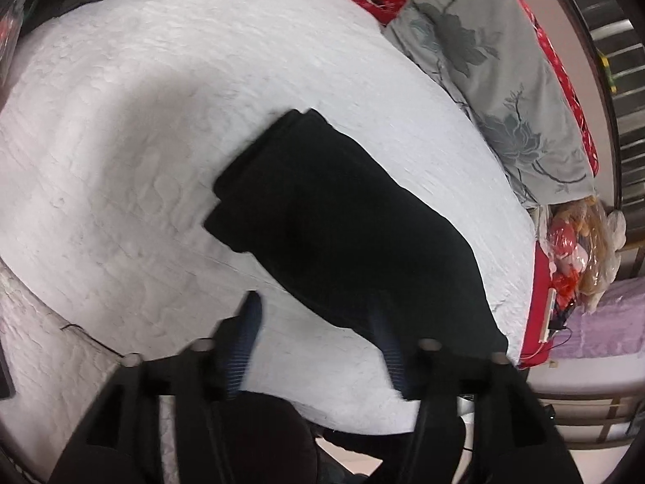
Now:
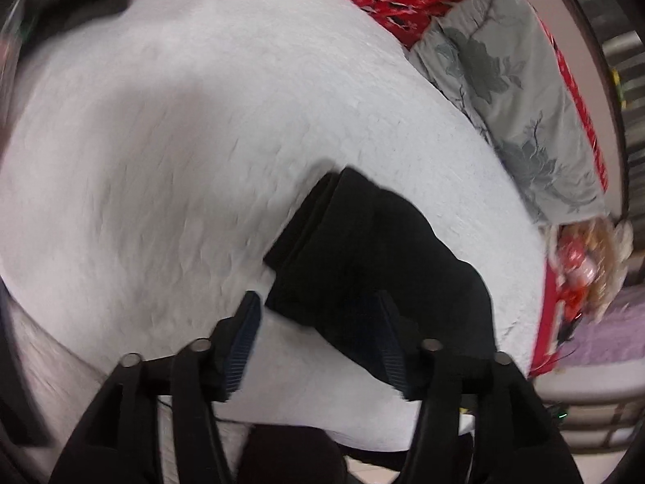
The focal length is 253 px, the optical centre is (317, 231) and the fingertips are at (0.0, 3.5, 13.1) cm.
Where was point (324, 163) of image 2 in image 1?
[280, 109]
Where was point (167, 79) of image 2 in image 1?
[144, 42]
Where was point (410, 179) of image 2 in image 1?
[375, 133]
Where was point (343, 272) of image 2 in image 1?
[292, 199]
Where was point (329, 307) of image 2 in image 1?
[274, 237]
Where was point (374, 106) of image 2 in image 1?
[338, 67]
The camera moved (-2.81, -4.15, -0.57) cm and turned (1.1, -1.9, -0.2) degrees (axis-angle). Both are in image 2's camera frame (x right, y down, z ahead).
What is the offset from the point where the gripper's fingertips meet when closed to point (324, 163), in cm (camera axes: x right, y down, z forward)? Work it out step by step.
Match in image 1: (280, 109)
Lens distortion: too large to triangulate
Depth ≈ 19.5 cm
Right of the camera ≈ 0.5 cm
Down from the camera ≈ -5.4 cm
Offset = (right, down, depth) - fingertips = (0.5, -5.4, 19.5) - (0.0, 3.5, 13.1) = (0.5, -8.9, 6.4) cm
Would closing now pinch that exact spot? no
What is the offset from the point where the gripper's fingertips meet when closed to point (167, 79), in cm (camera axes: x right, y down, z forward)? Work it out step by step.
Match in image 1: (144, 42)
Lens distortion: too large to triangulate
Depth ≈ 14.2 cm
Right of the camera ≈ -11.5 cm
Down from the camera ≈ -11.6 cm
Offset = (right, down, depth) - fingertips = (-11.5, -11.6, 14.2) - (0.0, 3.5, 13.1) = (-11.5, -15.1, 1.1) cm
Would closing now pinch that exact spot? no
